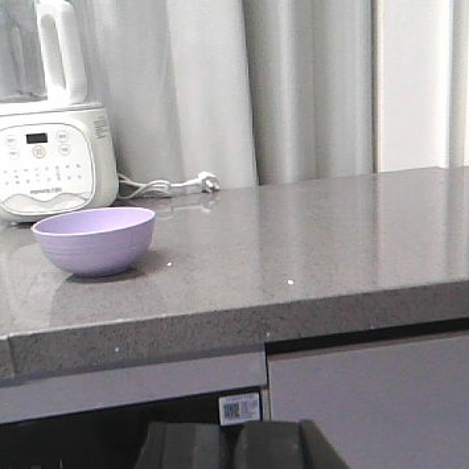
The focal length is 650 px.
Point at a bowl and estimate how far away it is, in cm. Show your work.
Position in the image: (94, 243)
Opposite edges: (39, 245), (151, 239)
Size in the image = √((151 − 39)² + (245 − 239)²) = 112 px
Real size ≈ 11.7 cm
Depth = focal length × real size ÷ size in the image = 650 × 11.7 ÷ 112 = 67.9 cm
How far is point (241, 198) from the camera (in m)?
1.084
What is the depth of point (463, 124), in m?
1.202
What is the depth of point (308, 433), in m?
0.110
